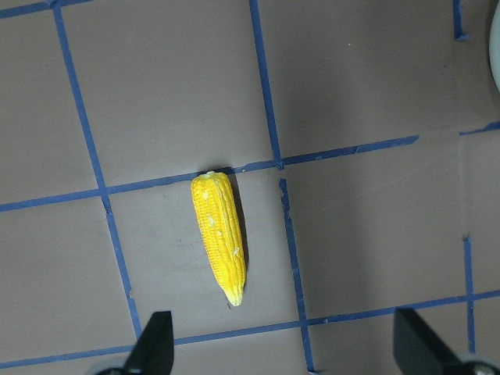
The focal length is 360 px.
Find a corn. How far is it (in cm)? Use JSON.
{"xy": [211, 187], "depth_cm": 44.3}
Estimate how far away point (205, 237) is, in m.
0.462
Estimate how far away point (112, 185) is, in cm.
48.6
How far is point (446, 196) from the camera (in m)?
0.487
